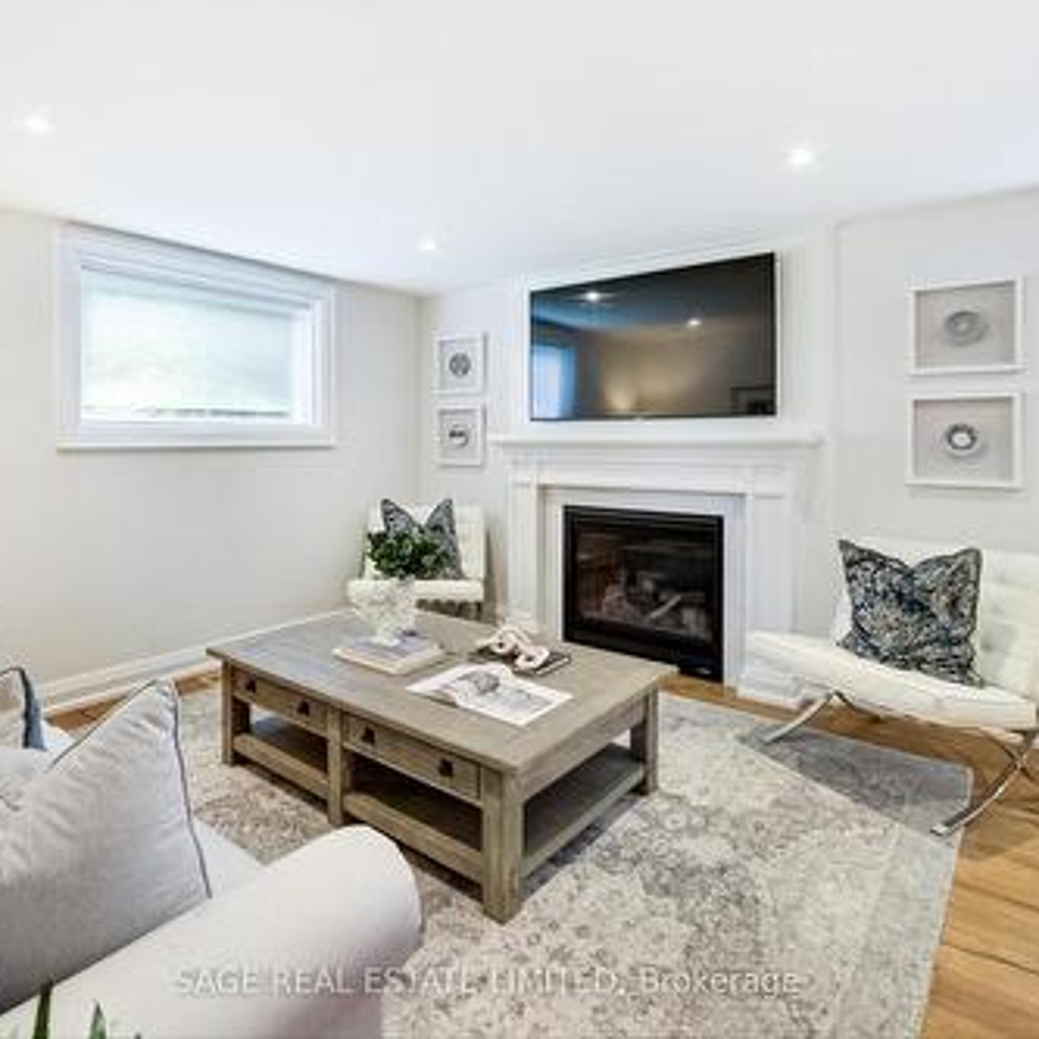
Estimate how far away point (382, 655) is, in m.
2.553
